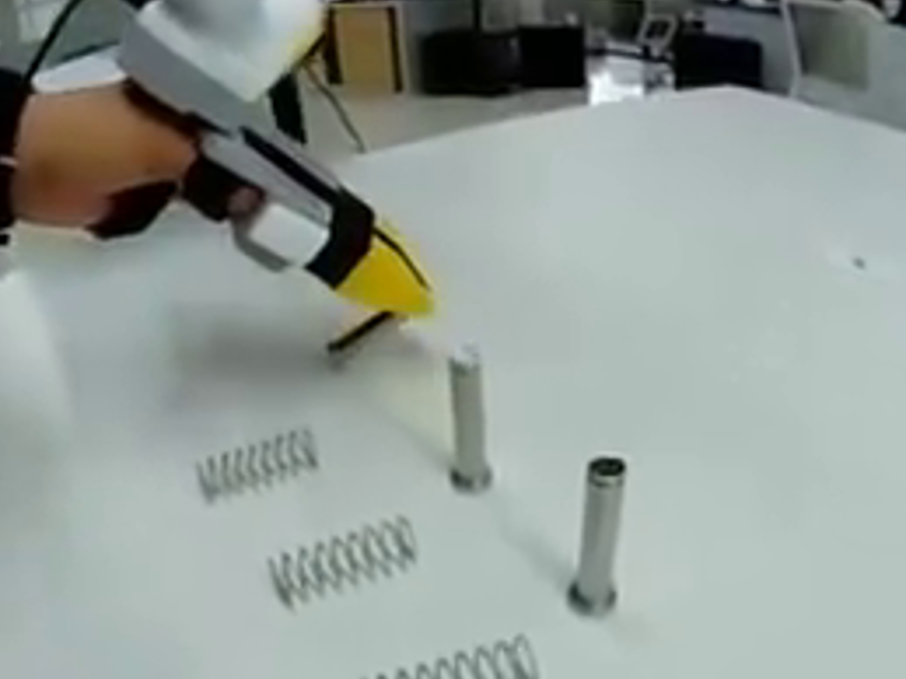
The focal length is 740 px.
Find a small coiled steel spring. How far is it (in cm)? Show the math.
Location: (281, 456)
Edges: (202, 484), (311, 447)
Size in pixels = sqrt((311 - 202)**2 + (484 - 447)**2) = 115 px
Actual size ~ 5.1 cm
Depth = focal length * actual size / size in pixels = 740 * 5.1 / 115 = 32.8 cm
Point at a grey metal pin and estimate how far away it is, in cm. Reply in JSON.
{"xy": [592, 589], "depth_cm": 23.4}
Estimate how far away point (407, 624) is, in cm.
24.3
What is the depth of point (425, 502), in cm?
29.2
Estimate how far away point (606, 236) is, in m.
0.501
